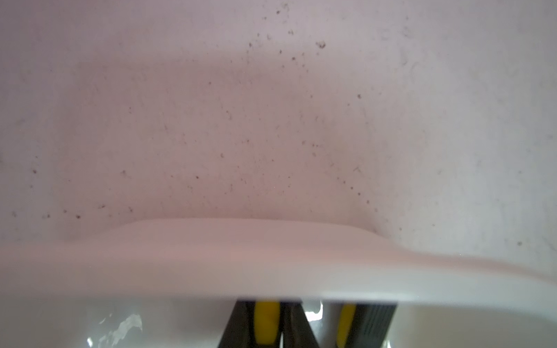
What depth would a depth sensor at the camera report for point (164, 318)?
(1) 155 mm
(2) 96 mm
(2) 96 mm

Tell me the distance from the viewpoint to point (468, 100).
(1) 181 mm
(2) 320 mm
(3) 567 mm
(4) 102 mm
(4) 102 mm

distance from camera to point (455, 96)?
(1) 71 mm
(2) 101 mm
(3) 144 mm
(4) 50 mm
(2) 101 mm

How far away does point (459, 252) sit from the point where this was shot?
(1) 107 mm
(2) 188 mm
(1) 107 mm

